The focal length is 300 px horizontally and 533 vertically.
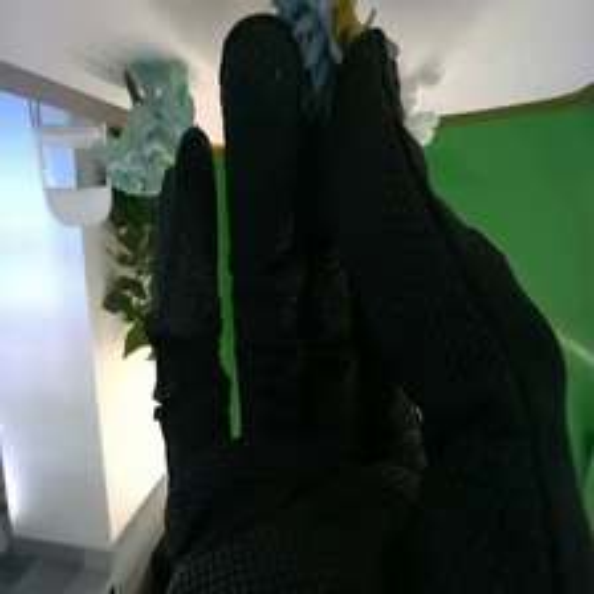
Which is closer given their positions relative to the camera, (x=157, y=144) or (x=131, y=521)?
(x=157, y=144)

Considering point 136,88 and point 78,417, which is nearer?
point 136,88

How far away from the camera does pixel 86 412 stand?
8.468 ft

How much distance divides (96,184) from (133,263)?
1.713 feet

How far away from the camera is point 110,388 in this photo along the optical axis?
8.715 ft

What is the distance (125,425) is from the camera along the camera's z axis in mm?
2830

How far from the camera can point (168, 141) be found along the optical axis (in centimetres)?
12.8

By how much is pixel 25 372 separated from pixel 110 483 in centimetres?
90.6

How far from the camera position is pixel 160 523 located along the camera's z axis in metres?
3.243

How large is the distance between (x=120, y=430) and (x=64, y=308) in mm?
767

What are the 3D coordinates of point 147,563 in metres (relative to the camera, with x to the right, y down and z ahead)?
(-1.562, 1.547, 3.040)

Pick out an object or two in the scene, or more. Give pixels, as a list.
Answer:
- blue flower (314, 46)

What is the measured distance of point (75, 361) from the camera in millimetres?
2544

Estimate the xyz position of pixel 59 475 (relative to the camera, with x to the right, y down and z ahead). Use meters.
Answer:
(-2.166, 0.919, 2.676)

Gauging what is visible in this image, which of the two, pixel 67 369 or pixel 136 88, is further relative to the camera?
pixel 67 369

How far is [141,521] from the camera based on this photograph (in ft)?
9.898

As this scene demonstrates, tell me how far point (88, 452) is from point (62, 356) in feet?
1.702

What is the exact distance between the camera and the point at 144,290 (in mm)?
2823
